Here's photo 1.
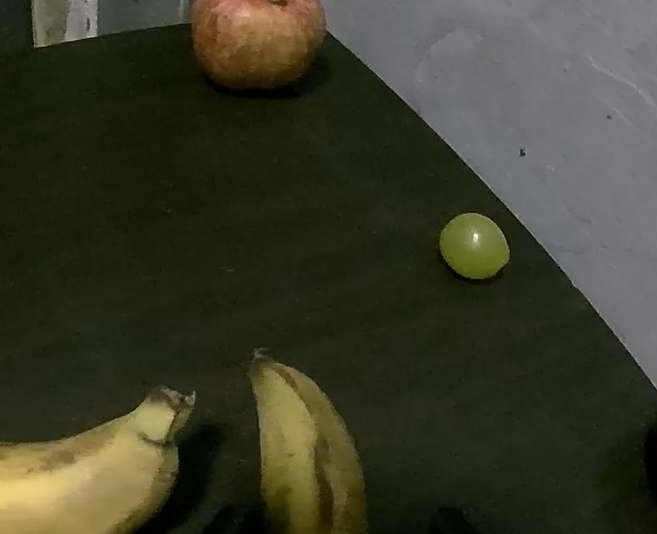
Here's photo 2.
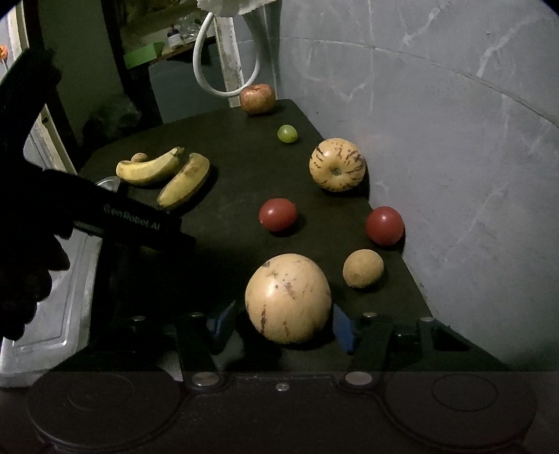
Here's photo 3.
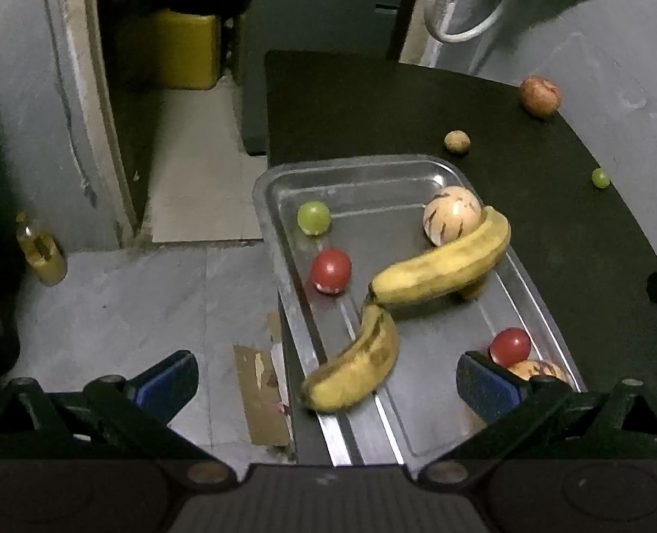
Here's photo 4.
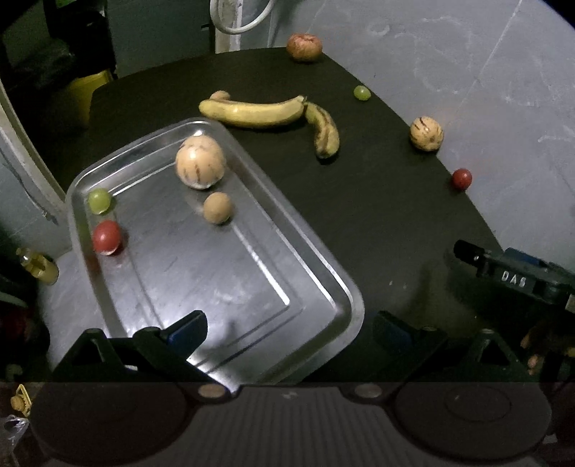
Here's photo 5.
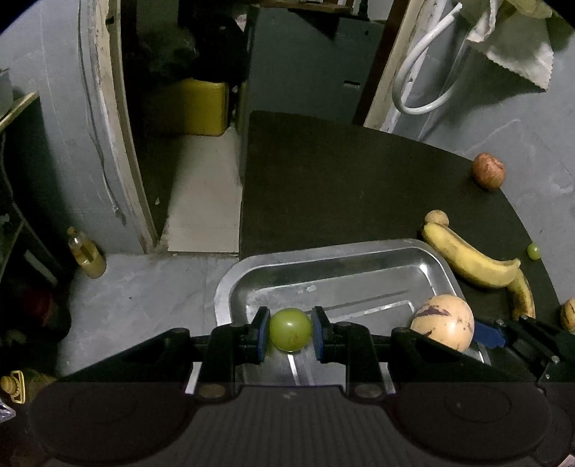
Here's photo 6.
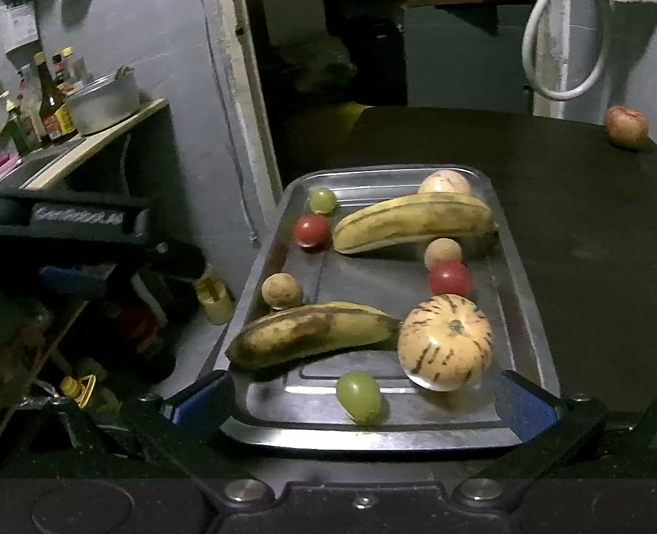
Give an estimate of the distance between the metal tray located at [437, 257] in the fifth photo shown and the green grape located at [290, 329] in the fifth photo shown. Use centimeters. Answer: 16.1
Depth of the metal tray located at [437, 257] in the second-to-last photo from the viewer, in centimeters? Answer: 22.8
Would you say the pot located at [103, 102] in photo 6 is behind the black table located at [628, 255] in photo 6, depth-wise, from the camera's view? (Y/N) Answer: Y.
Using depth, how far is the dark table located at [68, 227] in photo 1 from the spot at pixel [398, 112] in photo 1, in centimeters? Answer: 18.7
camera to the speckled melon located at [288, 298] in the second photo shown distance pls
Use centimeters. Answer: 13.2
